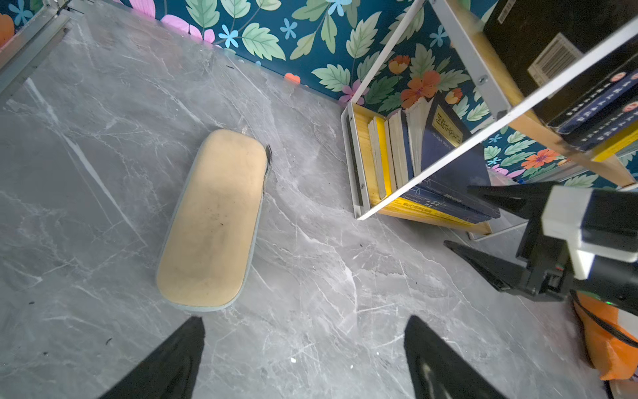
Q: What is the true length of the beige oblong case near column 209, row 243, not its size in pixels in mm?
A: 171
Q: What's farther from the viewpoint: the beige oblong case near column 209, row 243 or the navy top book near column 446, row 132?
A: navy top book
